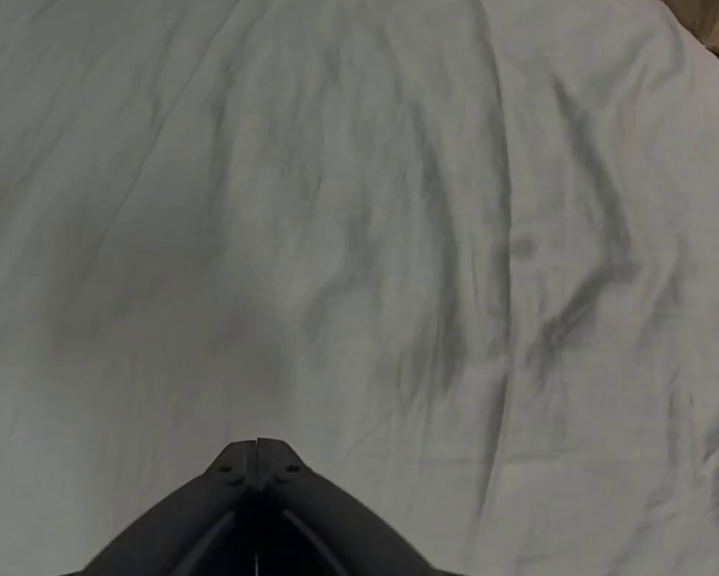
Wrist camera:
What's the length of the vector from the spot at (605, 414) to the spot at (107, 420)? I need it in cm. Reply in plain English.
About 24.6 centimeters.
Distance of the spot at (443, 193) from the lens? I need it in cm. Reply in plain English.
It's 23.1 centimeters away.
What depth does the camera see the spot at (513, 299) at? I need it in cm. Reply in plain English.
Looks like 20.8 centimeters.
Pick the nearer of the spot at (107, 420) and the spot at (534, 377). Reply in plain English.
It looks like the spot at (107, 420) is nearer.
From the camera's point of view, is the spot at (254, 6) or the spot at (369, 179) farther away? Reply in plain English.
The spot at (254, 6) sits farther back.
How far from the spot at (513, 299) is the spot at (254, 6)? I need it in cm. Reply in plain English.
It's about 31.4 centimeters.
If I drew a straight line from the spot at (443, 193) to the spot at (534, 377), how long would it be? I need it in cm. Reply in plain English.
Just about 10.9 centimeters.
